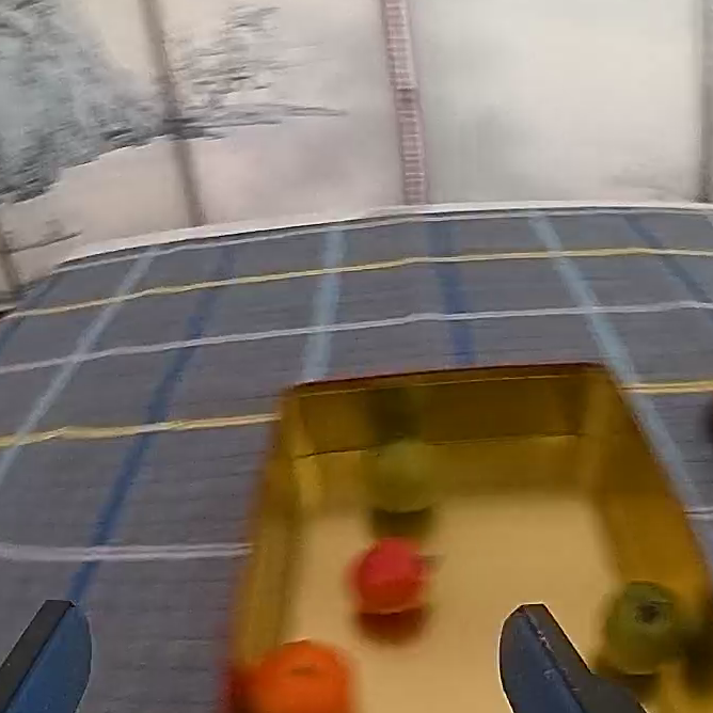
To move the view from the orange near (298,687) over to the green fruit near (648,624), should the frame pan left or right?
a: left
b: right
b
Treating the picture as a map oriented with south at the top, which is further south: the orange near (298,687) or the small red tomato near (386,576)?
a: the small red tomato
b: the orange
a
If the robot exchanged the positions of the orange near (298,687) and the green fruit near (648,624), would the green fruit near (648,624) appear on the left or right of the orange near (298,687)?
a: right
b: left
b
